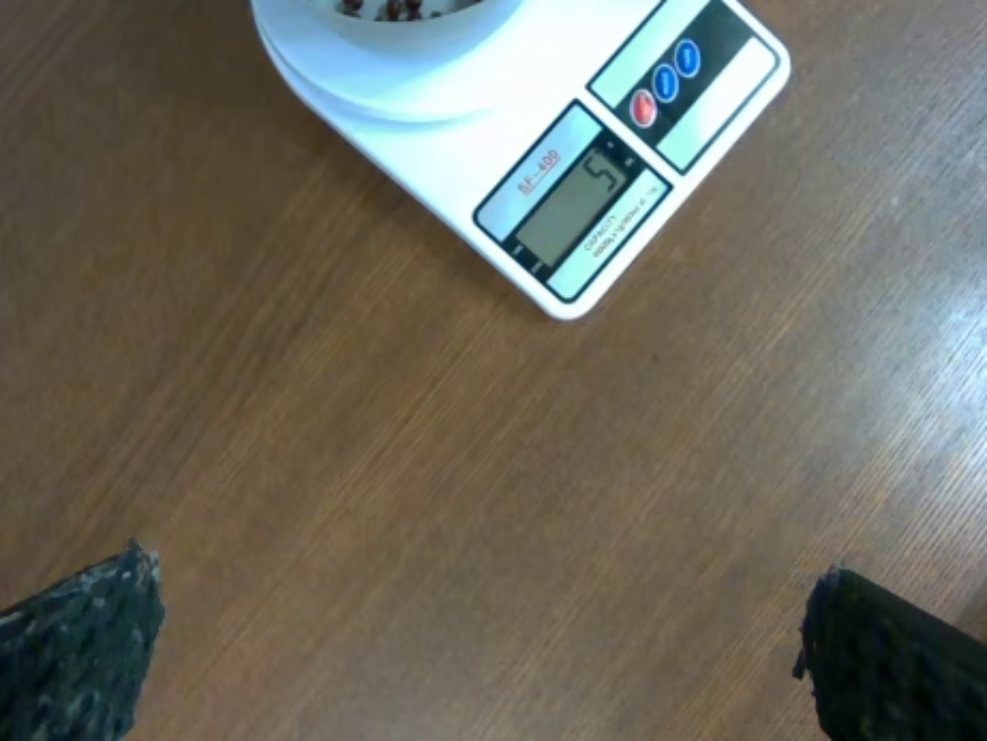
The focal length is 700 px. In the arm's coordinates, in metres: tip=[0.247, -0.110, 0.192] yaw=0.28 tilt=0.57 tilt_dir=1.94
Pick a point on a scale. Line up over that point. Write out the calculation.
Scale: at (551, 127)
Where the gripper would land: (517, 488)
Error right in the image ≈ 0.014 m
Error up in the image ≈ 0.149 m
Image right, in the arm's axes = (cos(yaw), sin(yaw)) = (cos(0.28), sin(0.28)) = (0.961, 0.276)
Image up, in the arm's axes = (-sin(yaw), cos(yaw)) = (-0.276, 0.961)
Move = error right × image right + error up × image up = 0.014 × (0.961, 0.276) + 0.149 × (-0.276, 0.961) = (-0.028, 0.147) m
Target = tip + move = (0.247, -0.110) + (-0.028, 0.147) = (0.219, 0.037) m
Distance to move = √((-0.028)² + 0.147²) = 0.150 m
Already lined up (within 0.02 m)? 0.150 ≥ 0.02, so no
